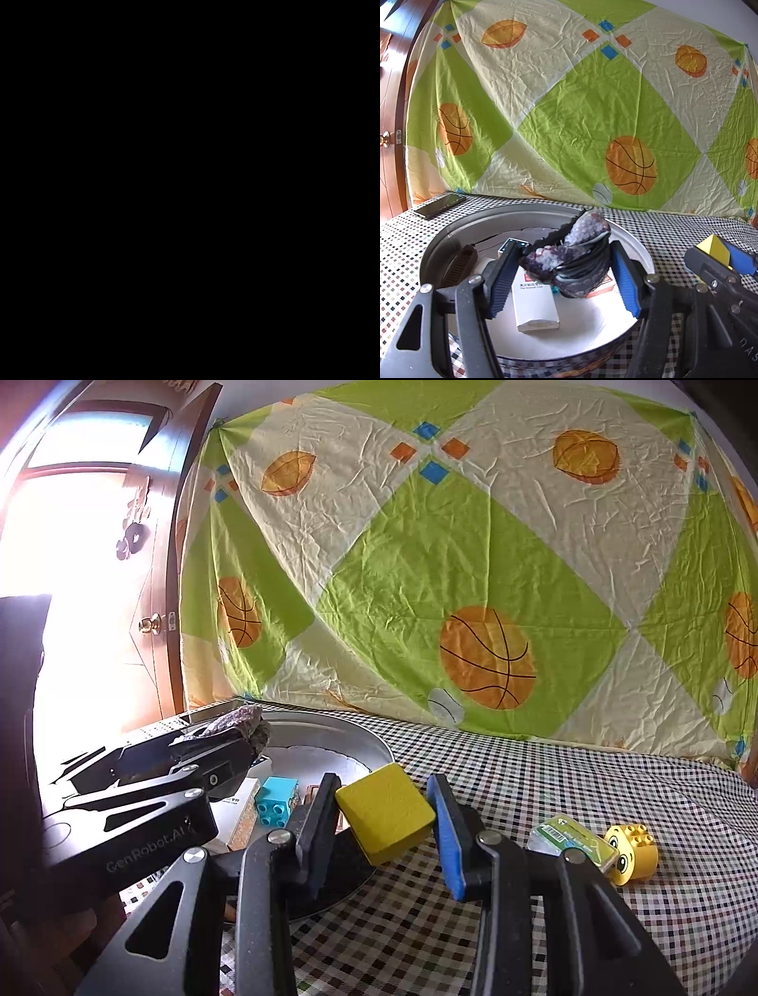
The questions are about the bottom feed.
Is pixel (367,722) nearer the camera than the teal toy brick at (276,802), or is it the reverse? The teal toy brick at (276,802)
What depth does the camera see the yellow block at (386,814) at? Around 9.7 centimetres
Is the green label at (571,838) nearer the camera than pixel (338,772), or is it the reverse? The green label at (571,838)
